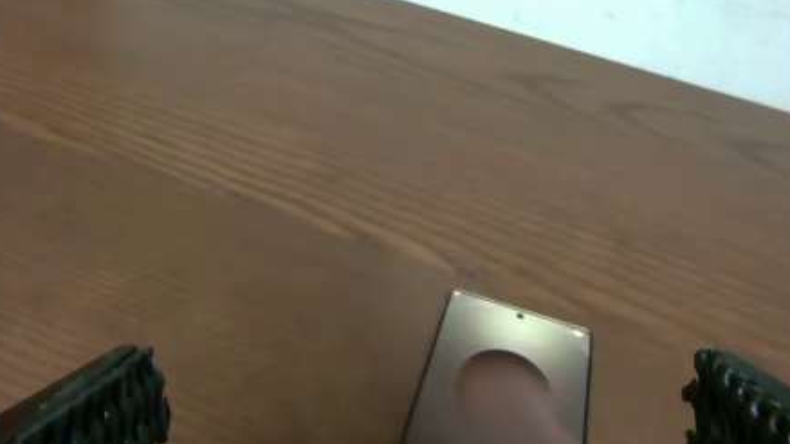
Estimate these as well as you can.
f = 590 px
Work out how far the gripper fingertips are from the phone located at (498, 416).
18.2 cm
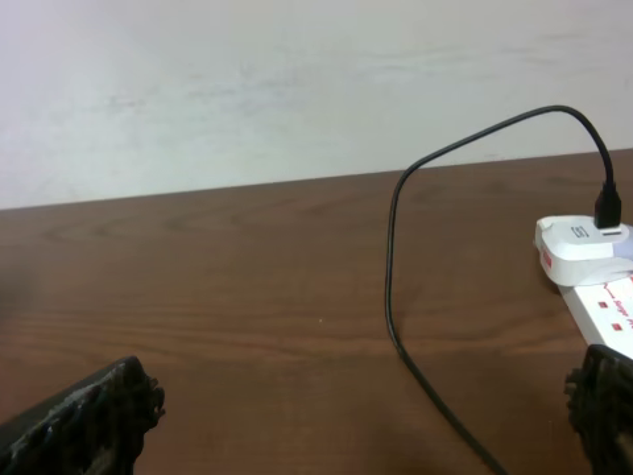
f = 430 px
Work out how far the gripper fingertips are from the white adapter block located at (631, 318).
26.8 cm
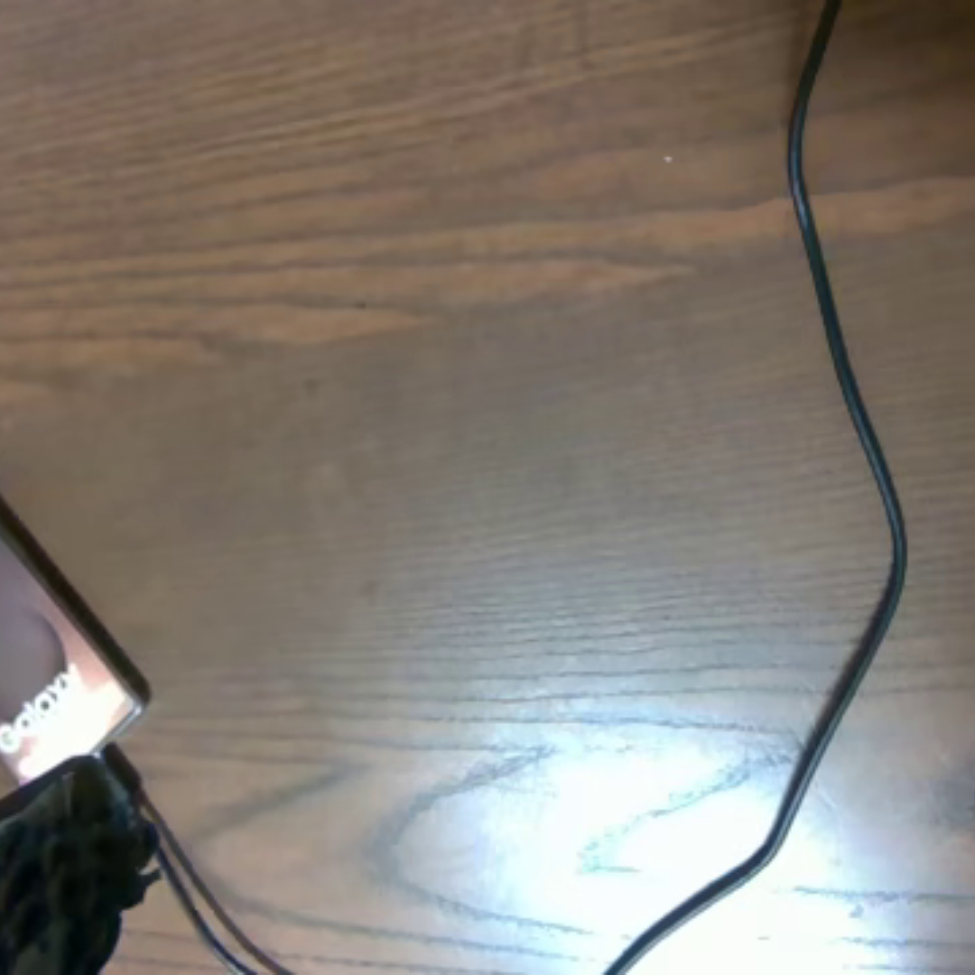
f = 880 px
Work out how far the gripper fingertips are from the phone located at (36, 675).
37.9 cm
